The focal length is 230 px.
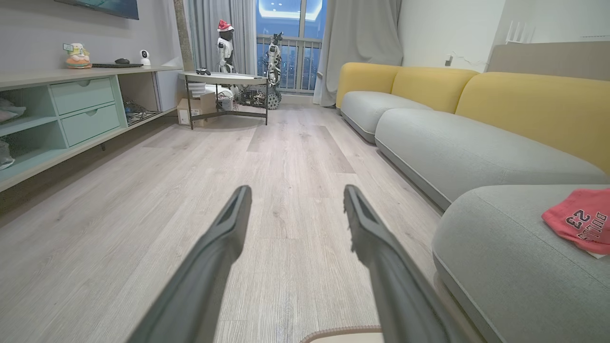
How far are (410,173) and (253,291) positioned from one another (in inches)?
40.69

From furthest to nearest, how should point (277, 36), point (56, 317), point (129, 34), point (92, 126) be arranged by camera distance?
point (277, 36) > point (129, 34) > point (92, 126) > point (56, 317)

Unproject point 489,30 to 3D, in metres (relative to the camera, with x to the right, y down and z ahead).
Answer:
(1.500, -1.070, 1.796)

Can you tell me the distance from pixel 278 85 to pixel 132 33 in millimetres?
1667

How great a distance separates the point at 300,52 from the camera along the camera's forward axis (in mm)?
3547

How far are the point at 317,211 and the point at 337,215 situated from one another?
0.087 meters

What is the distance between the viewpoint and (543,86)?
1.151m

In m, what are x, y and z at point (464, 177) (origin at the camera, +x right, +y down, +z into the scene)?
(0.641, 0.055, 0.912)

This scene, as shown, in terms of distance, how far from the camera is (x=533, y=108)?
118.0 cm

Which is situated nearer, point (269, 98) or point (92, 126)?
point (92, 126)

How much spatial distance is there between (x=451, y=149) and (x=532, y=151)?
309 millimetres

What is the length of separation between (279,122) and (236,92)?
3.732 feet

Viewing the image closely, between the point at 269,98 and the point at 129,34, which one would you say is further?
the point at 269,98

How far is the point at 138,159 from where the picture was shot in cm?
139.8

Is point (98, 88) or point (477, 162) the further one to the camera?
point (98, 88)

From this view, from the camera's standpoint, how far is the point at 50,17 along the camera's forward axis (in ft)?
3.890

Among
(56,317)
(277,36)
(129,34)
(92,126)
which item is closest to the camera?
(56,317)

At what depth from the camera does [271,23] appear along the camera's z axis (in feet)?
11.042

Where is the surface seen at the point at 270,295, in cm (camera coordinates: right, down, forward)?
(-9.0, 37.1, 65.0)

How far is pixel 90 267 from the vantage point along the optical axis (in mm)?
683

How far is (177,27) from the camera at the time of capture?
231.9cm

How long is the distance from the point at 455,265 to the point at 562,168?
0.642m

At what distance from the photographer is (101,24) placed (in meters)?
1.558
